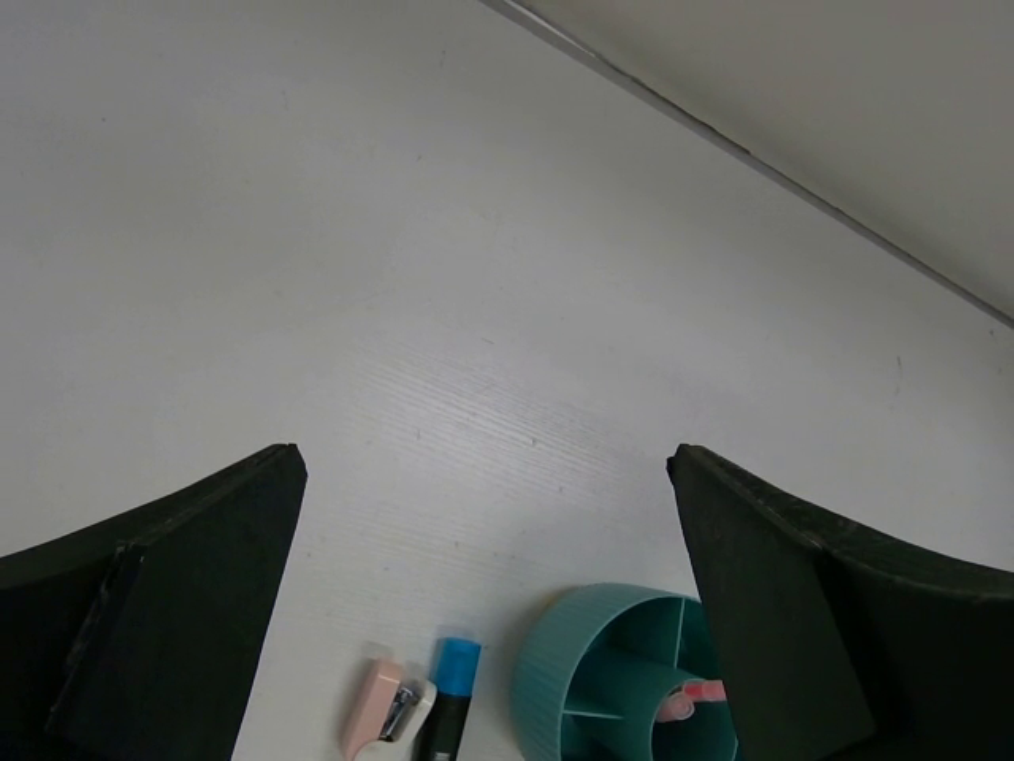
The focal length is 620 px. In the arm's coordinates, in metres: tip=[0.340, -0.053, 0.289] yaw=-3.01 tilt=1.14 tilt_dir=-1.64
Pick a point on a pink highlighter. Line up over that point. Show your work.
Pink highlighter: pixel (677, 709)
Spot straight below the gripper: (332, 499)
Offset right in the picture ≈ 0.172 m
Offset up in the picture ≈ -0.116 m
Picture right, in the arm's axes = (cos(yaw), sin(yaw)) = (cos(-3.01), sin(-3.01)) = (-0.991, -0.131)
Picture up, in the arm's axes = (-sin(yaw), cos(yaw)) = (0.131, -0.991)
Move = offset right · picture right + offset up · picture up = 0.172 · (-0.991, -0.131) + (-0.116) · (0.131, -0.991) = (-0.186, 0.092) m
Target = tip + move = (0.340, -0.053) + (-0.186, 0.092) = (0.154, 0.039) m
Distance to move = √((-0.186)² + 0.092²) = 0.208 m
Lined up already (within 0.02 m)? 0.208 ≥ 0.02, so no
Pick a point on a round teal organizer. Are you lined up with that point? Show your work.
Round teal organizer: pixel (607, 653)
Spot straight below the gripper: (332, 499)
Offset right in the picture ≈ 0.183 m
Offset up in the picture ≈ -0.103 m
Picture right, in the arm's axes = (cos(yaw), sin(yaw)) = (cos(-3.01), sin(-3.01)) = (-0.991, -0.131)
Picture up, in the arm's axes = (-sin(yaw), cos(yaw)) = (0.131, -0.991)
Move = offset right · picture right + offset up · picture up = 0.183 · (-0.991, -0.131) + (-0.103) · (0.131, -0.991) = (-0.195, 0.078) m
Target = tip + move = (0.340, -0.053) + (-0.195, 0.078) = (0.145, 0.025) m
Distance to move = √((-0.195)² + 0.078²) = 0.210 m
Lined up (within 0.02 m)? 0.210 ≥ 0.02, so no
